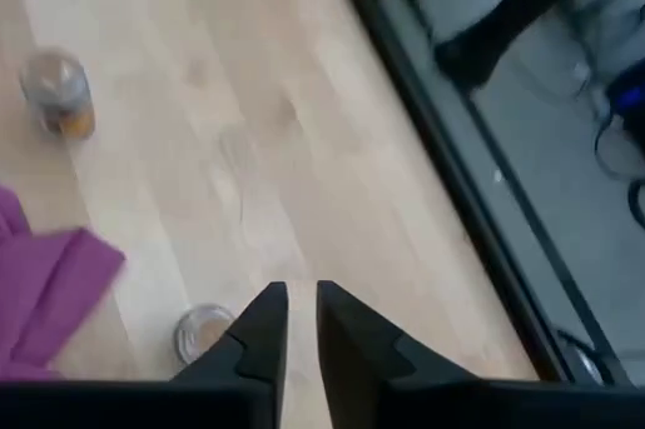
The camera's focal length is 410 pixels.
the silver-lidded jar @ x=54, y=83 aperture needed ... 3.8 cm.
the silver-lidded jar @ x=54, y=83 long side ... 6.3 cm.
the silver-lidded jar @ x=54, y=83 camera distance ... 24.7 cm.
